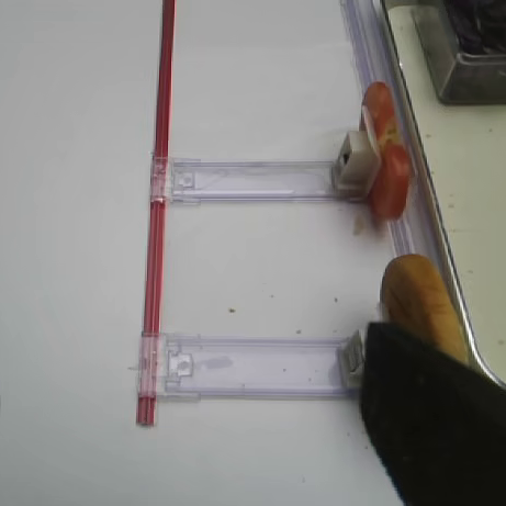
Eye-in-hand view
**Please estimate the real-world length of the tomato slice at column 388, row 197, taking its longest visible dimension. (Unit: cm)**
Approximately 4.6 cm.

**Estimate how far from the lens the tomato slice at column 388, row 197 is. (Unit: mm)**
Maybe 328 mm.

